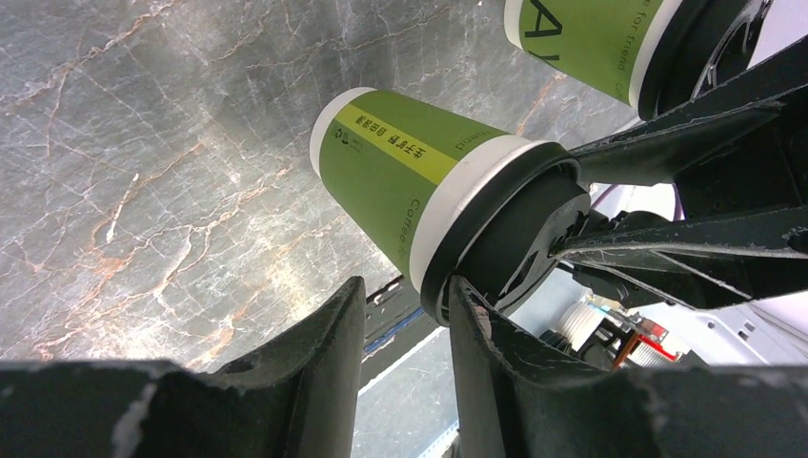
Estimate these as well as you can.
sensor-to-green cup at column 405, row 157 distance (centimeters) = 16.4
